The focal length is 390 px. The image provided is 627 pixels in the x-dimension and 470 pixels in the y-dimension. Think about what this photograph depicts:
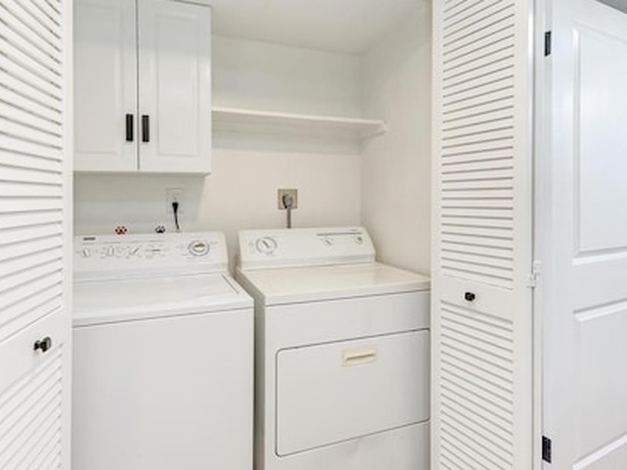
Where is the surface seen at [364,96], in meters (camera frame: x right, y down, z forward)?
(0.32, -0.90, 2.45)

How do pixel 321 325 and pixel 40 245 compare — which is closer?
pixel 40 245

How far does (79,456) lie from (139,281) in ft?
2.23

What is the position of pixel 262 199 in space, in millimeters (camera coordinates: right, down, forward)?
(-307, -222, 2318)

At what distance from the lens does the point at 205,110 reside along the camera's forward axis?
1839mm

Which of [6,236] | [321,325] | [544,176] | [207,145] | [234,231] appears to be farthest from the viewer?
[234,231]

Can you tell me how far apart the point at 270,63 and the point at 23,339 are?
189cm

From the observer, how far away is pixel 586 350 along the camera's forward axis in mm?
1581

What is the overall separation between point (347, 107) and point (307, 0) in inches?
30.9

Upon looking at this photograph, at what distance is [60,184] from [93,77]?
807 millimetres

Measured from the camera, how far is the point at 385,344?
5.52 ft

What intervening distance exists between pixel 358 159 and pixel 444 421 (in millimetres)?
1526

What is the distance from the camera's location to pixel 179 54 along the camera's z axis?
1.77m

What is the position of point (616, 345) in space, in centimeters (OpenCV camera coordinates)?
(127, 45, 170)

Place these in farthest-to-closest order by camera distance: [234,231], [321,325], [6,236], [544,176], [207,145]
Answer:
[234,231] > [207,145] > [321,325] > [544,176] > [6,236]

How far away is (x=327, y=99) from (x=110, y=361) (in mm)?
1843

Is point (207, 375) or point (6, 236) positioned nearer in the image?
point (6, 236)

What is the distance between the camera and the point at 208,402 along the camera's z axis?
57.4 inches

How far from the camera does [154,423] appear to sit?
1.40 m

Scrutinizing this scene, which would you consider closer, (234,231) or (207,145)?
(207,145)

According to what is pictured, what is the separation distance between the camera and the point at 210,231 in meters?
2.12

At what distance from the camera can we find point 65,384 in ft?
3.85

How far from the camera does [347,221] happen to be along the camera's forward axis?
2.52m
